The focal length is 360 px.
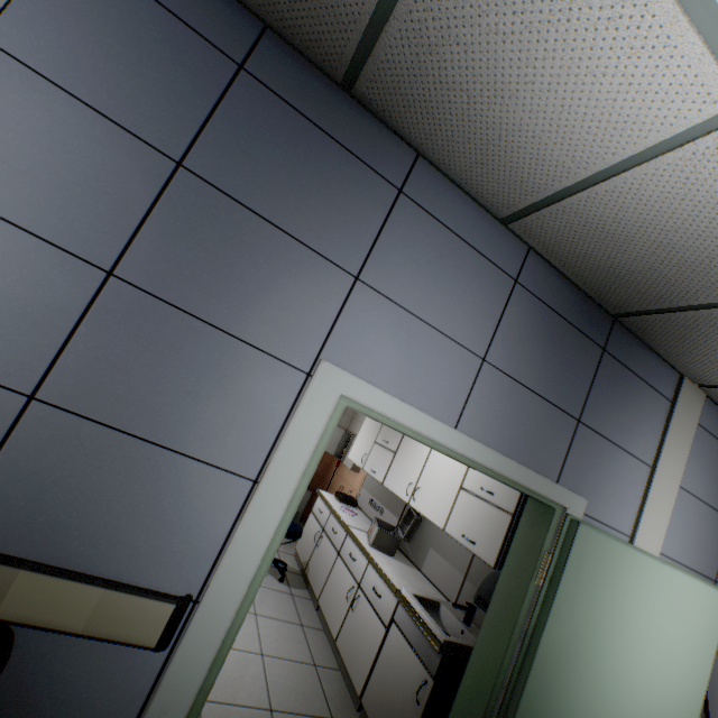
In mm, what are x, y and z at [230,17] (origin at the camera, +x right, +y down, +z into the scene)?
(-511, -1360, 1429)

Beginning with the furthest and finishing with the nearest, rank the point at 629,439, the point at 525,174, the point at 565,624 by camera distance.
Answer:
the point at 629,439
the point at 565,624
the point at 525,174

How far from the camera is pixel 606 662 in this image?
6.75ft

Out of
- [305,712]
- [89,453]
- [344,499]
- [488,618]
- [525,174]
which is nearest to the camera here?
[89,453]

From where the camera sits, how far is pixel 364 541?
12.3 feet

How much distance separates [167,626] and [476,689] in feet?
5.74

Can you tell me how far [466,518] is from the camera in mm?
2945

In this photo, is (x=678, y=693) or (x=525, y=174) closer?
(x=525, y=174)

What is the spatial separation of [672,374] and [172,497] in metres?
3.17

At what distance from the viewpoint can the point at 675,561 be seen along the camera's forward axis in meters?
2.55

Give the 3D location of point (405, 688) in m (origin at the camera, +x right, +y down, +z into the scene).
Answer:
(0.33, 2.30, 2.51)

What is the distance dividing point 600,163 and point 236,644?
3.94 metres

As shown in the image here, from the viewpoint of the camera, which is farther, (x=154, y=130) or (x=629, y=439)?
(x=629, y=439)

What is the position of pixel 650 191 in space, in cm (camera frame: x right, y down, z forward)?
(113, -65, 139)

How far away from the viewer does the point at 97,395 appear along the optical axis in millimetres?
1269

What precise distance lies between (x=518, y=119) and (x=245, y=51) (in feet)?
3.68

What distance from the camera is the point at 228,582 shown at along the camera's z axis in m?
1.41

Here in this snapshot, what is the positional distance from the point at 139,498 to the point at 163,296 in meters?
0.75

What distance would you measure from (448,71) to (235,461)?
1683mm

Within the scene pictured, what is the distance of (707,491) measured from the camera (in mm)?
2699

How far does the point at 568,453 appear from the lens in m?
2.15

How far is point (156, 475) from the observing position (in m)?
1.34

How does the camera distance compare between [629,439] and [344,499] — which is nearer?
[629,439]
